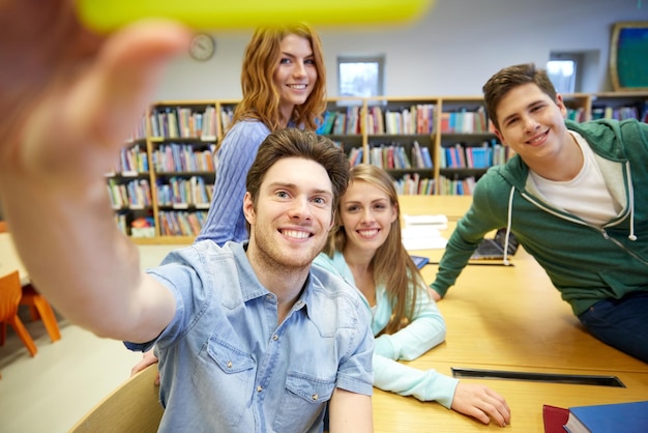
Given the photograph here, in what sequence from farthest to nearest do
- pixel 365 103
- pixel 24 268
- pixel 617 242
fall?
1. pixel 365 103
2. pixel 617 242
3. pixel 24 268

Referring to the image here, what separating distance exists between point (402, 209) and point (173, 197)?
9.79 ft

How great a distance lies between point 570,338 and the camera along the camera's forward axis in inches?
50.8

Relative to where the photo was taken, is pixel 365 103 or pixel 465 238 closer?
pixel 465 238

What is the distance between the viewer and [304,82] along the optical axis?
1294 millimetres

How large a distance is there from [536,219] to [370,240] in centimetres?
56

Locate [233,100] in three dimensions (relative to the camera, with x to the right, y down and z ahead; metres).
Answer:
(-1.00, -1.27, 4.51)

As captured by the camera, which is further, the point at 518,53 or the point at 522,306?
the point at 518,53

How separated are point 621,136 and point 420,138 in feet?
11.8

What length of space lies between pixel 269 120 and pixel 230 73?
3944 millimetres

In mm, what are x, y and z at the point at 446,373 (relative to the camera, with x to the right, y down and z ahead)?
(329, 421, 1102)

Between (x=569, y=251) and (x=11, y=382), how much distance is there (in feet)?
9.24

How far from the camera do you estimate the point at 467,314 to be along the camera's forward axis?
146 centimetres

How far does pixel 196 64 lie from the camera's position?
480 centimetres

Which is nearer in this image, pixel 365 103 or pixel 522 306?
pixel 522 306

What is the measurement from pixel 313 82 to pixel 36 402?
216cm

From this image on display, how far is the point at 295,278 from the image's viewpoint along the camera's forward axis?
92 cm

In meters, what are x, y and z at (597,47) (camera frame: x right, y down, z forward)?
(3.03, -1.88, 4.55)

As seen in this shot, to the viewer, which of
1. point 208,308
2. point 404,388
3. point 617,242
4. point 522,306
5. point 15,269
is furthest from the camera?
point 15,269

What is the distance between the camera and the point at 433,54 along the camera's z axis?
15.2 feet

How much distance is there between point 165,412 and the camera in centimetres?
81

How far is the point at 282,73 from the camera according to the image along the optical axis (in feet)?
4.14

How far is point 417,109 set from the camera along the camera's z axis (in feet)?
14.8
